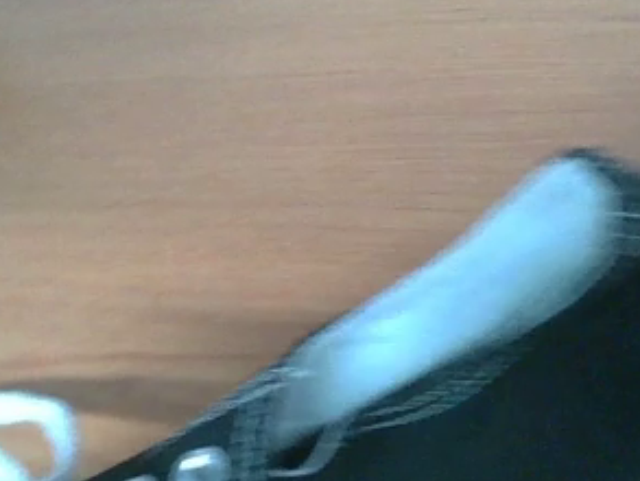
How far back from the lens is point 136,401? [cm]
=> About 23.4 cm.
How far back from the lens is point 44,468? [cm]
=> About 23.8 cm.
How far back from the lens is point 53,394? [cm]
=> About 24.5 cm.
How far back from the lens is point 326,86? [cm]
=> About 24.9 cm.
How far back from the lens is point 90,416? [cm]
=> About 23.7 cm.
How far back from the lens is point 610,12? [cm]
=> About 22.3 cm.
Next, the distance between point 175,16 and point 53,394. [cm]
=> The distance is about 12.7 cm.
